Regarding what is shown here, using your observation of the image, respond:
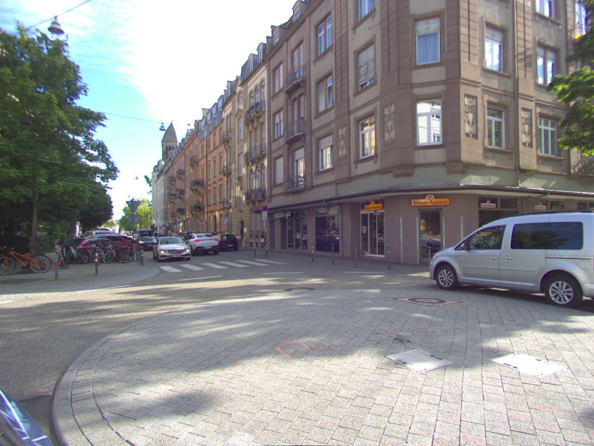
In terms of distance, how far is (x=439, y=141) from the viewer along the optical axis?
1618cm

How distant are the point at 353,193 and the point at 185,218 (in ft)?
170

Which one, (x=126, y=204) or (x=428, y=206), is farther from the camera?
(x=126, y=204)

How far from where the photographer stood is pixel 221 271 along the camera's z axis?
14995 millimetres

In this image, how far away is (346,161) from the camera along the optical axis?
790 inches

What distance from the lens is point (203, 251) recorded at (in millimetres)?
26092

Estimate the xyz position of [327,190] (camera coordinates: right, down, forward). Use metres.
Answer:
(1.85, -1.87, 22.13)

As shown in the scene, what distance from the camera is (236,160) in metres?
38.3

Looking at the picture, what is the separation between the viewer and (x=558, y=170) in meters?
18.8

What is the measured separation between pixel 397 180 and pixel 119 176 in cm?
1278

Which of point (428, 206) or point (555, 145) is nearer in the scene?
point (428, 206)

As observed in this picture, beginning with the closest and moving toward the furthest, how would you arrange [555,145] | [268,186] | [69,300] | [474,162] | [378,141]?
[69,300]
[474,162]
[378,141]
[555,145]
[268,186]

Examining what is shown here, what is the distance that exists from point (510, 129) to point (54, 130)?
1959 cm

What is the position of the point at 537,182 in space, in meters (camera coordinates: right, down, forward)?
(11.82, -1.94, 17.99)

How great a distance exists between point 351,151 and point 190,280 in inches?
450

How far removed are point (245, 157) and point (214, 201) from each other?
13.1m

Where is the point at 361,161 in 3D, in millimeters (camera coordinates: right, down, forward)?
(3338, -3064, 19022)

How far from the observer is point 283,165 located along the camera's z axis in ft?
90.6

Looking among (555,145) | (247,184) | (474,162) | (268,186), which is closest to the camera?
(474,162)

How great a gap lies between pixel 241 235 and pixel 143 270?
21.9m

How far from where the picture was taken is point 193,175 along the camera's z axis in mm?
56951

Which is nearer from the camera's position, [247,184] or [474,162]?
[474,162]

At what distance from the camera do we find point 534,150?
17.8m
